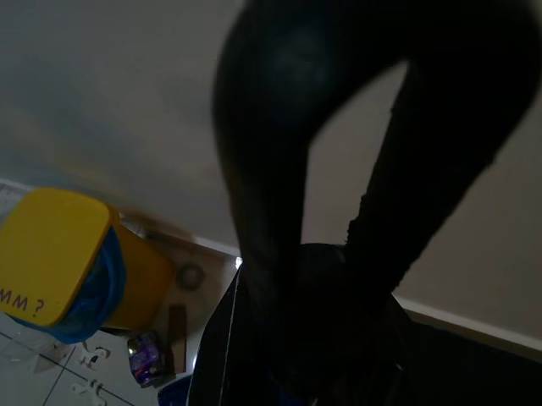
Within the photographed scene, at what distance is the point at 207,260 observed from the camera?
2.660ft

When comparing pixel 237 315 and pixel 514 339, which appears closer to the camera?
pixel 237 315

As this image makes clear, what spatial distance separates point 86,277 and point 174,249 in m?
0.293

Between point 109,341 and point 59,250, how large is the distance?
0.321 meters

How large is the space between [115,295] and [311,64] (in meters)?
0.638

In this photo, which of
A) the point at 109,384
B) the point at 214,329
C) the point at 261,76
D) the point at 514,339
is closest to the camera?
the point at 261,76

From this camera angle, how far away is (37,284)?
55.6cm

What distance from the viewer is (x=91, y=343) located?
789 mm

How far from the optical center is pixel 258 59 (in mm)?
47

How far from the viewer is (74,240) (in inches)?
22.54

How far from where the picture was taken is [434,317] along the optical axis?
552mm

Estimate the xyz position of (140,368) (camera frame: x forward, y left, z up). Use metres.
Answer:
(0.693, 0.265, -0.347)

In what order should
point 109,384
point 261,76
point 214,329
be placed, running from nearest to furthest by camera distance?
point 261,76, point 214,329, point 109,384

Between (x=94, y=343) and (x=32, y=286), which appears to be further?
(x=94, y=343)

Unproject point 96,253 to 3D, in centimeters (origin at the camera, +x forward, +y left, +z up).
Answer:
(56.0, 28.4, -9.1)

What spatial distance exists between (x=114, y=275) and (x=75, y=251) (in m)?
0.073

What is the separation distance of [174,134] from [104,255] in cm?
37.0

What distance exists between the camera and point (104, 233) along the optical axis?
0.571 meters

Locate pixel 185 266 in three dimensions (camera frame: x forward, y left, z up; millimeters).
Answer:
(816, 201, -164)

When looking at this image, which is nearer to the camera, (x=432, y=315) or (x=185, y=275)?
(x=432, y=315)

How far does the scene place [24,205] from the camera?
0.636 m

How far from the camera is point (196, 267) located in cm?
80.9
